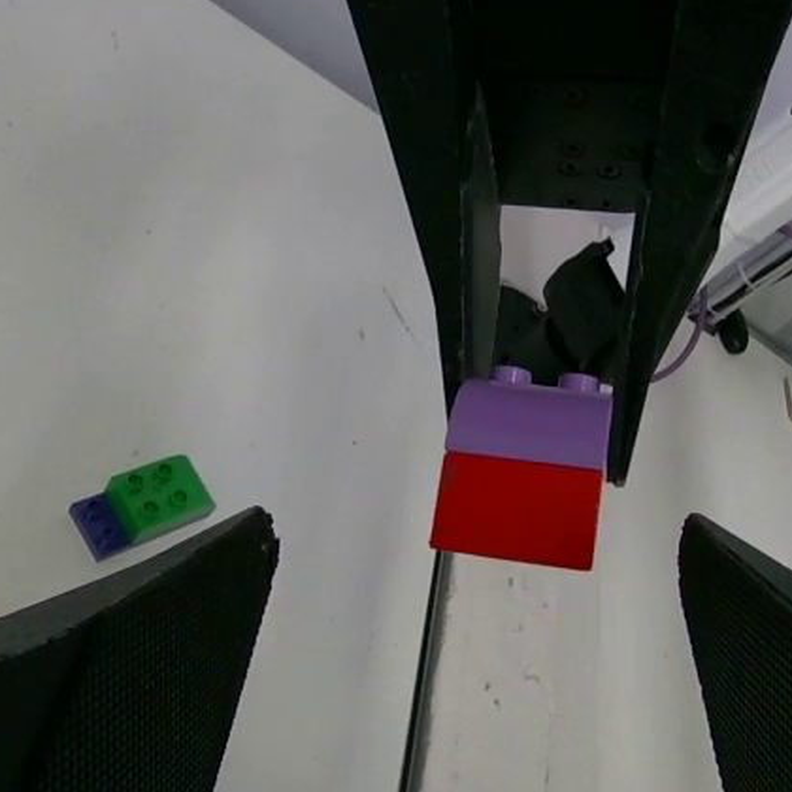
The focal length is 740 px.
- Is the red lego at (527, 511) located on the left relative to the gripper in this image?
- no
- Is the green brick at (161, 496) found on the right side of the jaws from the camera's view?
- no
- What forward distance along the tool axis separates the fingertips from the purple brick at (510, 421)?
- 1.5 centimeters
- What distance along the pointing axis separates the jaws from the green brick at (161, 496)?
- 13.1 centimeters
